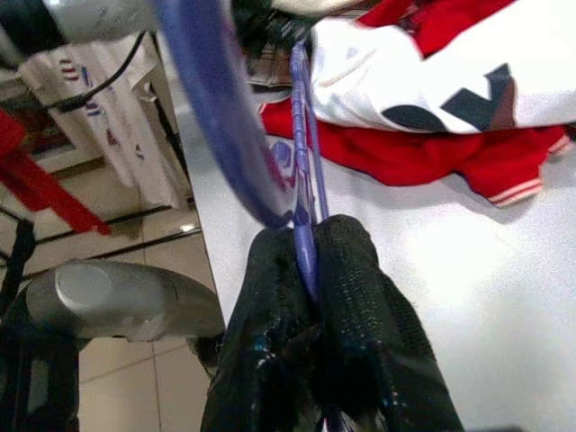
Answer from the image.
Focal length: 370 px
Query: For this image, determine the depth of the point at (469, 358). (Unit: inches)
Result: Approx. 9.1 inches.
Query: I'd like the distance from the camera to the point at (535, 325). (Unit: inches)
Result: Approx. 9.8 inches.
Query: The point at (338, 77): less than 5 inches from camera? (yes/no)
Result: No.
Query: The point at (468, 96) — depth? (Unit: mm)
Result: Approx. 263 millimetres.
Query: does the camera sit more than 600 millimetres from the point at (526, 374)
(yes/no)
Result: No.
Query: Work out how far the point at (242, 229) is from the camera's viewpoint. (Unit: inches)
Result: Approx. 11.8 inches.
